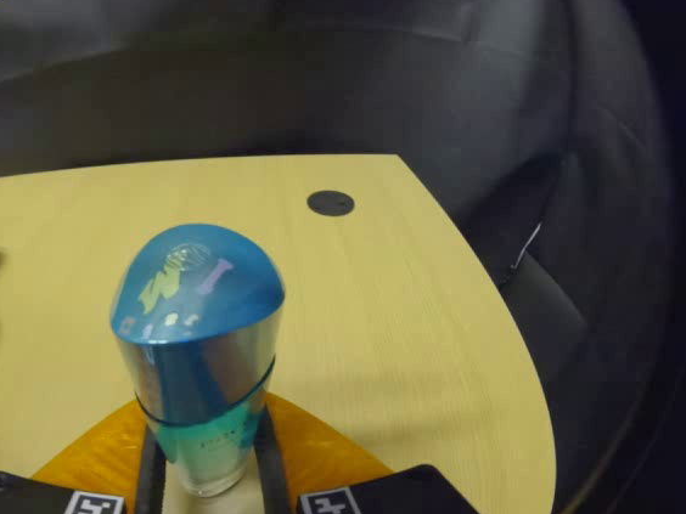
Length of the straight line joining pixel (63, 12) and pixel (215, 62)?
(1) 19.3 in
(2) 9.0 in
2

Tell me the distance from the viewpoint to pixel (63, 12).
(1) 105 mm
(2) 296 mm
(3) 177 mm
2

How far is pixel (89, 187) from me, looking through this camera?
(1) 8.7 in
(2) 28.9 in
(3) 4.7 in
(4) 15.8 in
4

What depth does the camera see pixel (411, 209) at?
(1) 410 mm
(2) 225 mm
1

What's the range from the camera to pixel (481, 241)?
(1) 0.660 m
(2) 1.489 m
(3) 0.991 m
1

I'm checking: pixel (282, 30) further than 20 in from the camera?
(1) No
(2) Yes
1

